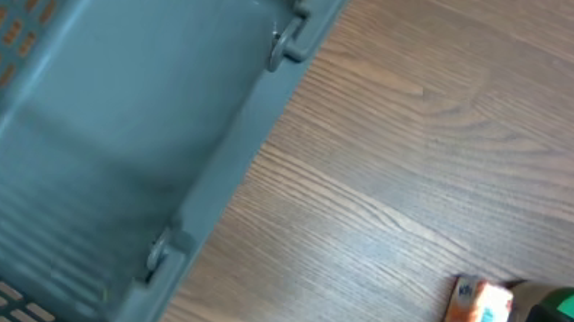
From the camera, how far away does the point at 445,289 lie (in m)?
0.451

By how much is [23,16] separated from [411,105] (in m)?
0.376

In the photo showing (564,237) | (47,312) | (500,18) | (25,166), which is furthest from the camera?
(500,18)

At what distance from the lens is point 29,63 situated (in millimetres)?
437

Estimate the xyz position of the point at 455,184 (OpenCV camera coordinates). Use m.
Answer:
(0.159, 0.023, 0.468)

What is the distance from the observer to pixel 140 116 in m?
0.445

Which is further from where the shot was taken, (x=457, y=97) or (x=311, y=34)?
(x=457, y=97)

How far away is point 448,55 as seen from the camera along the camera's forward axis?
1.607 ft

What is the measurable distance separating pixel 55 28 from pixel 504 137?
45.1 cm

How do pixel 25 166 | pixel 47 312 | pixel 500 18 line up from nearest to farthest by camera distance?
pixel 47 312 → pixel 25 166 → pixel 500 18

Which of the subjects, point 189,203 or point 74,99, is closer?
point 189,203

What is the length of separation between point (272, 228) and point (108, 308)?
0.168 metres

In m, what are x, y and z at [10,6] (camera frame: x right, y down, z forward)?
(-0.240, -0.134, 0.387)

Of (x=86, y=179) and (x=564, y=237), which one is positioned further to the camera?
(x=564, y=237)

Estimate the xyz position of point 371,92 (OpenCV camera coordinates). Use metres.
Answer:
(0.082, -0.068, 0.481)

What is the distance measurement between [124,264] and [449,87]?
357 millimetres

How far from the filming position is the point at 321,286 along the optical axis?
0.448 metres

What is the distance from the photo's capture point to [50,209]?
1.396ft

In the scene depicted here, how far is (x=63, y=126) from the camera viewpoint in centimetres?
43.9

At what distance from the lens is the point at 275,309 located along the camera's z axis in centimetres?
44.3

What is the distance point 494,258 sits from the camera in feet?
1.501

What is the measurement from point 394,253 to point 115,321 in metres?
0.330

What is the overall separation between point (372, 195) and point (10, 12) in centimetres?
36.9
